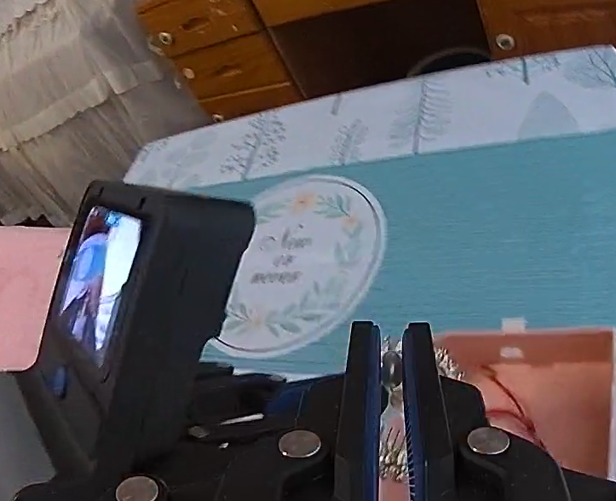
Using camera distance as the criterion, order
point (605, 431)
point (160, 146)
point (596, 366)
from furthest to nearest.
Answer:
1. point (160, 146)
2. point (596, 366)
3. point (605, 431)

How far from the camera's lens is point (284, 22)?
1139 mm

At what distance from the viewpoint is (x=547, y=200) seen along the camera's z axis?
0.42 metres

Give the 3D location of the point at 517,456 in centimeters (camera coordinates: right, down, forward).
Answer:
(3.1, 3.2, 7.0)

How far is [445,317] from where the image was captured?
402 mm

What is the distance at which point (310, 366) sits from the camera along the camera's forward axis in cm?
43.2

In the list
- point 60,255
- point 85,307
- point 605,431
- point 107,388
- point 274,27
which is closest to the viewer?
point 107,388

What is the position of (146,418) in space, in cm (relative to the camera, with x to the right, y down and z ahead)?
(-5.2, 5.3, 15.3)

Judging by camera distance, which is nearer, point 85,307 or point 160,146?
point 85,307

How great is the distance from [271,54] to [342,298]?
94.1 cm

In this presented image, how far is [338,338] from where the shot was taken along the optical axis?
43.6cm

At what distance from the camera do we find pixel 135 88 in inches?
54.86

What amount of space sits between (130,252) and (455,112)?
46.1 centimetres

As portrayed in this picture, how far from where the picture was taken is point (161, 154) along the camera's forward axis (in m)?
0.78

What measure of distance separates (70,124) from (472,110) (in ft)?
4.72

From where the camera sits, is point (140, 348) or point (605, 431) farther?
point (605, 431)

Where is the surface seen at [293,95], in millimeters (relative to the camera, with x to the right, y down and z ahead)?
(-43, -398, 1311)

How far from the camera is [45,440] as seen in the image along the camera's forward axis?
153 mm

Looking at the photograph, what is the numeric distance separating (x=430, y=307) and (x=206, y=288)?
287mm

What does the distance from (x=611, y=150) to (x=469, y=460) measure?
44.3cm

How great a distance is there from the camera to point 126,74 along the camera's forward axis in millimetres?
1360

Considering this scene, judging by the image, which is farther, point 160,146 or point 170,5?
point 170,5
